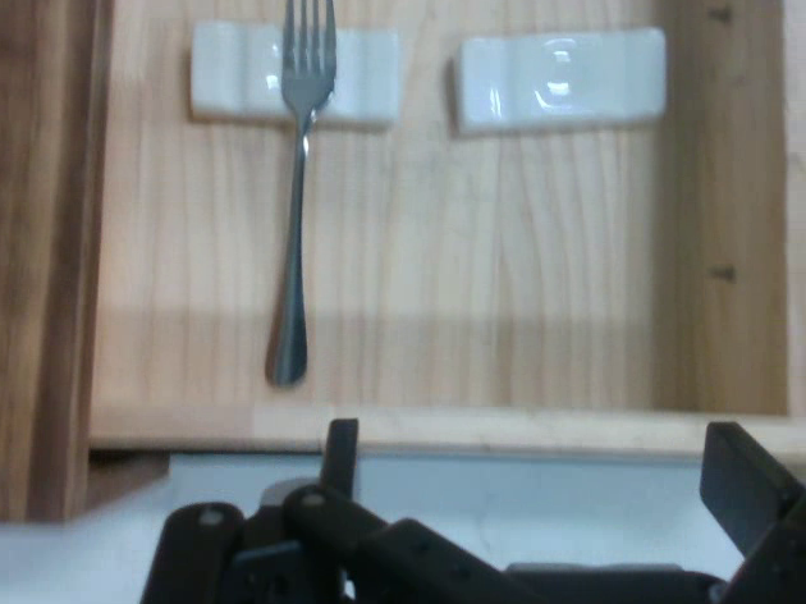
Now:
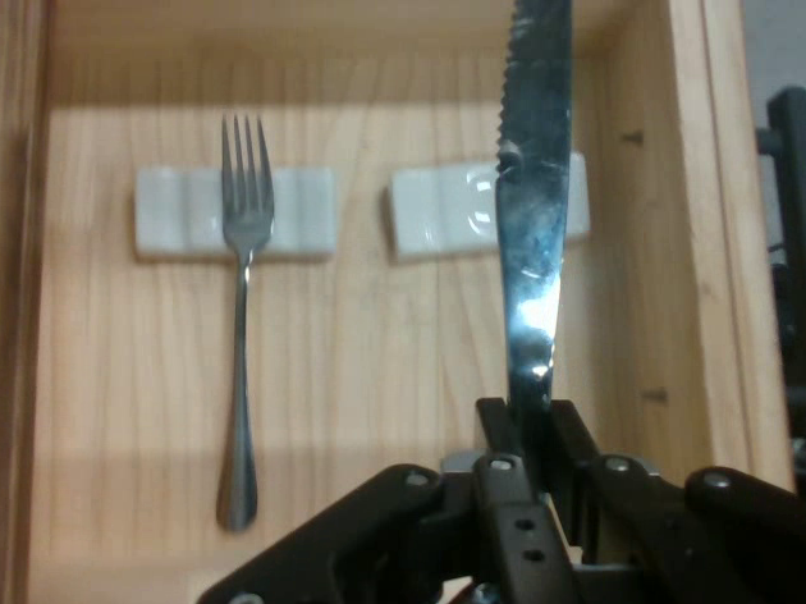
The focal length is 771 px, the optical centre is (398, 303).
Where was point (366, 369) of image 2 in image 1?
[422, 243]
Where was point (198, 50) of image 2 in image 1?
out of view
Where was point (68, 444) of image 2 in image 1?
[119, 300]
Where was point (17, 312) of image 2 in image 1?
[86, 139]
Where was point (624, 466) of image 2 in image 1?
on the gripper
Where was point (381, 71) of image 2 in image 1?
out of view
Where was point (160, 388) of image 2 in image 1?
[213, 250]
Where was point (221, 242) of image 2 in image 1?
[279, 103]
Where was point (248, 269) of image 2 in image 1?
[307, 132]
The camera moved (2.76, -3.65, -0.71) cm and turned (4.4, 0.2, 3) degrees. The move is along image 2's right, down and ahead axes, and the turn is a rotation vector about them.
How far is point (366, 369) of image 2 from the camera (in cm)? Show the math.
Same point in image 1: (422, 243)
Lens distortion: small
With the camera's turn undone = (422, 243) rotated by (-4.4, -0.2, -3) degrees = (418, 301)
Shift in y = 301 − 369 = -68 px
Pixels from centre = 301 − 303 = -2 px
Depth = (focal length × move down − pixels from centre × move ahead) / shift = (771 × (-3.65) − (-2) × (-0.71)) / (-68) = (-2814.15 − 1.42) / (-68) = -2815.57 / (-68) = 41.4 cm
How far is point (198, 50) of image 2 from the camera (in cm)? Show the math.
Same point in image 1: out of view, so can't triangulate
Estimated depth ≈ 44.8 cm
